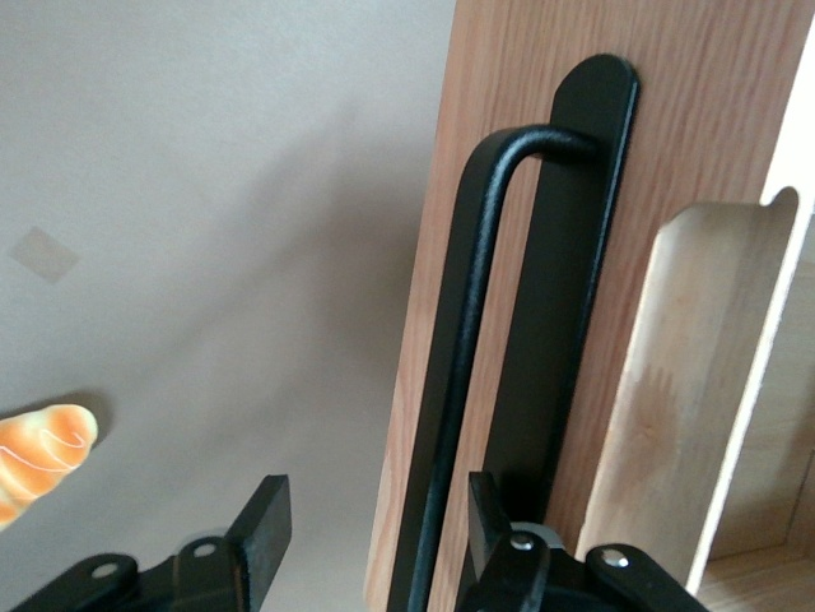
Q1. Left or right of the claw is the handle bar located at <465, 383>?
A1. Confirmed: right.

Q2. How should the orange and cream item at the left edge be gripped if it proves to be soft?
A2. Gently, with light pressure.

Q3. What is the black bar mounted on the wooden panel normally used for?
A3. It is normally grasped to pull or push something open or closed.

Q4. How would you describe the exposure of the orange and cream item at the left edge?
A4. Very bright, with washed-out highlights.

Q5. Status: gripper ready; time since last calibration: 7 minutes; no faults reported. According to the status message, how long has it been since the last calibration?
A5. 7 minutes.

